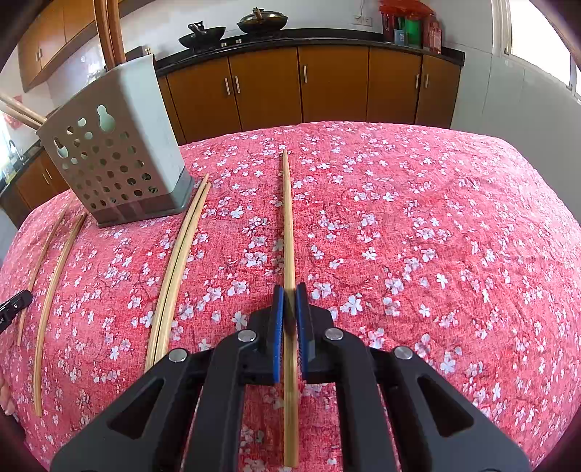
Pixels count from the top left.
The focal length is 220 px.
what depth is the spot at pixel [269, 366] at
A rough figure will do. 0.07 meters
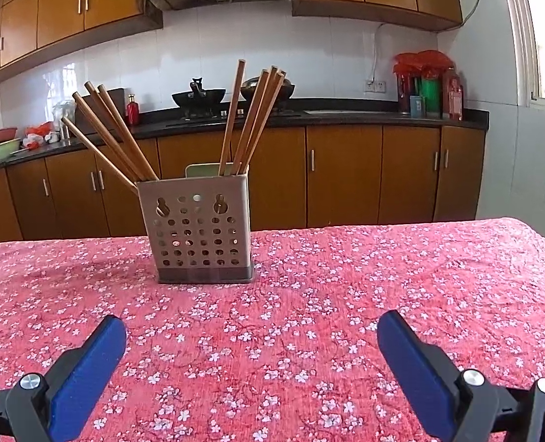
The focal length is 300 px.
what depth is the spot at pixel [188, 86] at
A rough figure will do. 1.87 meters
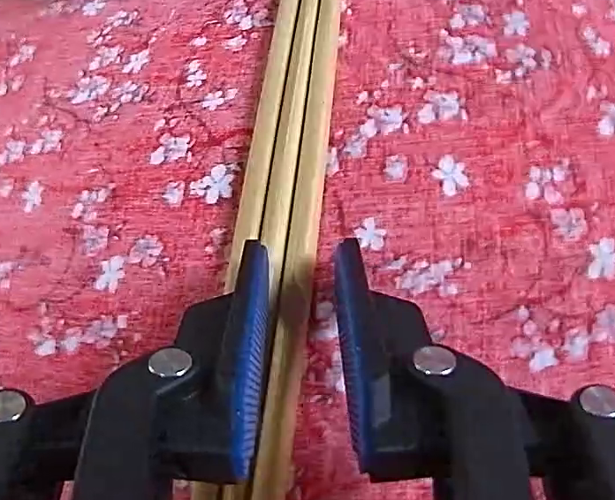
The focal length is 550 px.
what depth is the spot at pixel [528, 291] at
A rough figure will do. 0.13 meters
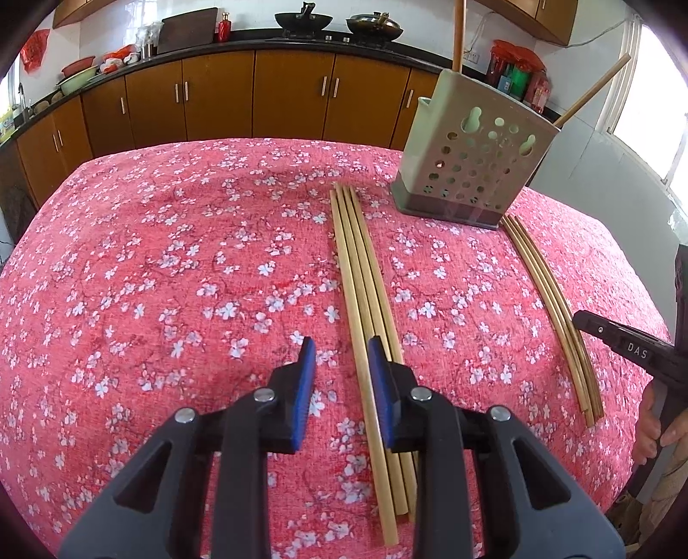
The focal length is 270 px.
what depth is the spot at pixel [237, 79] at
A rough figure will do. 0.93 meters
